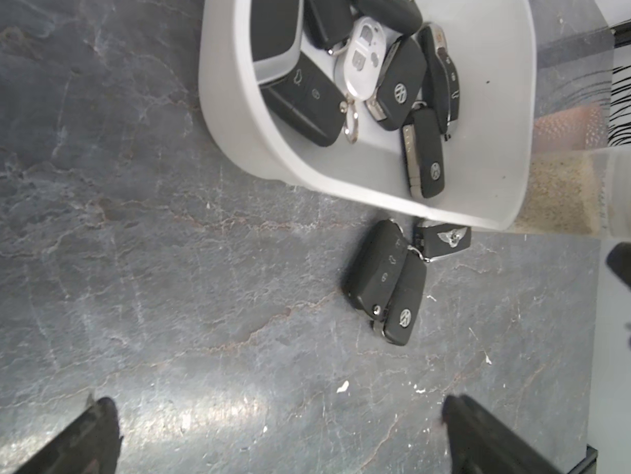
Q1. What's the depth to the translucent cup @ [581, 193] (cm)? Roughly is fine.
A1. about 27 cm

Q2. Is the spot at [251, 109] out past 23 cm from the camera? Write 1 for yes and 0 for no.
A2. 0

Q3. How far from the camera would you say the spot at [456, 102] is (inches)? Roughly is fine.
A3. about 11 in

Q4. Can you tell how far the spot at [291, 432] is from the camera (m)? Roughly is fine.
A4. about 0.22 m

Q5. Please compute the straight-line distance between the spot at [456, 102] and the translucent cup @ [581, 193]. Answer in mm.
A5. about 107 mm

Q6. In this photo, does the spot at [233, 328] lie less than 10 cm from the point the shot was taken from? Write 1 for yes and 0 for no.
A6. 0

